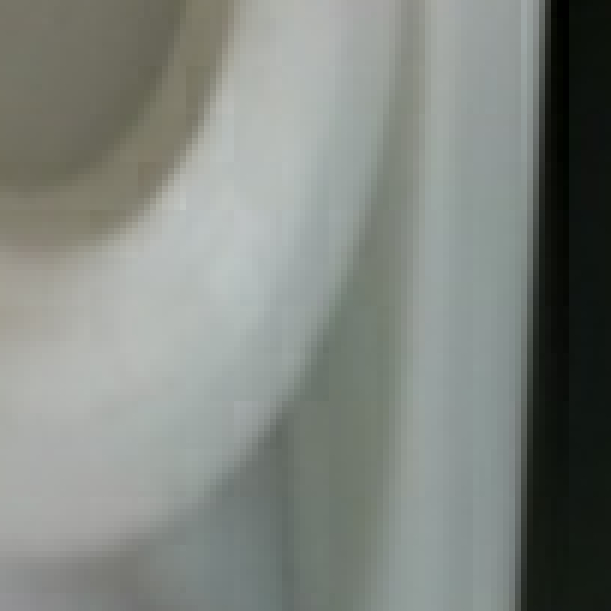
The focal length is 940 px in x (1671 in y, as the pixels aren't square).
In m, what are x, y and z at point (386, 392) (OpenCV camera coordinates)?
(0.007, 0.004, 0.076)

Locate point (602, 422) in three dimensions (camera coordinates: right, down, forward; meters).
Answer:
(0.032, 0.007, 0.101)

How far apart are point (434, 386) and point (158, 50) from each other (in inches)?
1.06

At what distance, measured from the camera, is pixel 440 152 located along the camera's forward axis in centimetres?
8.3

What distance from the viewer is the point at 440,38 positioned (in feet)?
0.274

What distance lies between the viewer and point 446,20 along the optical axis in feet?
0.273

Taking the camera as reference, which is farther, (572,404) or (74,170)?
(572,404)

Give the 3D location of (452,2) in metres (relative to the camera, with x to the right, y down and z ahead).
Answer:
(0.013, -0.015, 0.083)

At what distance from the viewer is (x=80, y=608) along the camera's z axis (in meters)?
0.079

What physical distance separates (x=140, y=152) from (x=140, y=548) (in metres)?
0.019

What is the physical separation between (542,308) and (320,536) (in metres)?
0.031

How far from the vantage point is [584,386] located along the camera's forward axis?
99 mm

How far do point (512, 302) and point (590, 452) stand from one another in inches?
0.69

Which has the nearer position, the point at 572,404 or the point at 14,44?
the point at 14,44

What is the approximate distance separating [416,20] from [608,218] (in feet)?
0.089

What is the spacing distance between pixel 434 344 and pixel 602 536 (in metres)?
0.035

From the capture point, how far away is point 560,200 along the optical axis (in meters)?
0.094

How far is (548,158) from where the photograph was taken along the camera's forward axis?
9.3cm

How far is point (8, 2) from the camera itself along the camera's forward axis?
0.071 meters

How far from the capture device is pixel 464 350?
8.1 cm
